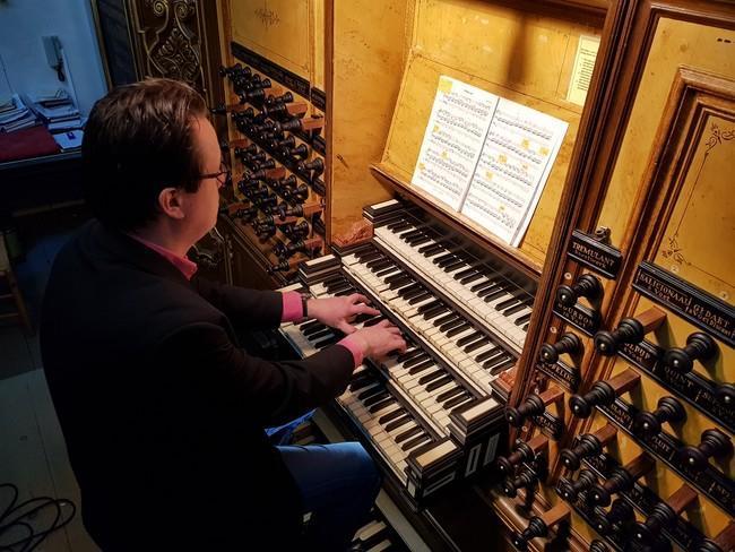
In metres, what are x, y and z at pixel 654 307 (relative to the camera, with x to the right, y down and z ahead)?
(0.69, 0.08, 1.36)

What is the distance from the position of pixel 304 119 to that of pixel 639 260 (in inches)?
66.6

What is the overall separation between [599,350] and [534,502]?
73 cm

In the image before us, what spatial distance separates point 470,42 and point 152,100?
1.26 m

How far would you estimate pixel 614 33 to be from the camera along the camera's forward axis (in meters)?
1.24

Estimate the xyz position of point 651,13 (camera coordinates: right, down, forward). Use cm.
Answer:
(60, -55, 117)

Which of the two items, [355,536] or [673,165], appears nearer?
[673,165]

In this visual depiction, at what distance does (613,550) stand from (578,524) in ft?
0.43

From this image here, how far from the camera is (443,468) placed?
1.81 m

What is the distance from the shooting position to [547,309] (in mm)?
1586

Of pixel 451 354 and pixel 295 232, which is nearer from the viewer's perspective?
pixel 451 354

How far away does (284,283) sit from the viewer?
3.19 metres

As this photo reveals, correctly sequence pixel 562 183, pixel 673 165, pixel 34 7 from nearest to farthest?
pixel 673 165, pixel 562 183, pixel 34 7

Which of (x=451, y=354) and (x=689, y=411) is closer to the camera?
(x=689, y=411)

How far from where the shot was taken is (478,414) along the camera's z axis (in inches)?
71.4

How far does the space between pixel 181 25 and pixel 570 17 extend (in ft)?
7.97

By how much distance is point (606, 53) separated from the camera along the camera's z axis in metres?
1.26

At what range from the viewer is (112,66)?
4.44m

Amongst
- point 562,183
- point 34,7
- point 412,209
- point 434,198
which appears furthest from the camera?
point 34,7

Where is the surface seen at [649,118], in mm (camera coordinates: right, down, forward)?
(628, -351, 1247)

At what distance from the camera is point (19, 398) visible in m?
3.64

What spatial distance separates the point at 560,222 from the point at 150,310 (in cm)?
105

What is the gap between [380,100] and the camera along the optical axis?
8.21 ft
